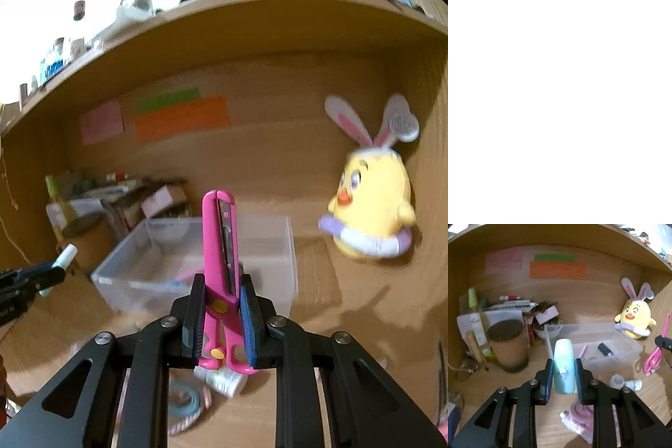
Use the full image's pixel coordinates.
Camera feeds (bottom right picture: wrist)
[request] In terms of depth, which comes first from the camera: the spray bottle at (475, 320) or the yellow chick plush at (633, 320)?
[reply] the spray bottle
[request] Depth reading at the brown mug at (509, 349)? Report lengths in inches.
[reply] approximately 8.2 inches
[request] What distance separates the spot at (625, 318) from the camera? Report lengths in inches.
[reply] approximately 15.4 inches
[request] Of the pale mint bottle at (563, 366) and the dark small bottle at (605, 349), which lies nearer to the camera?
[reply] the pale mint bottle
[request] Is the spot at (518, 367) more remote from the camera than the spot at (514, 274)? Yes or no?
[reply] no
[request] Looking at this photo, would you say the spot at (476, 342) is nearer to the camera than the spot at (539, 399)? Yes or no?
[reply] no
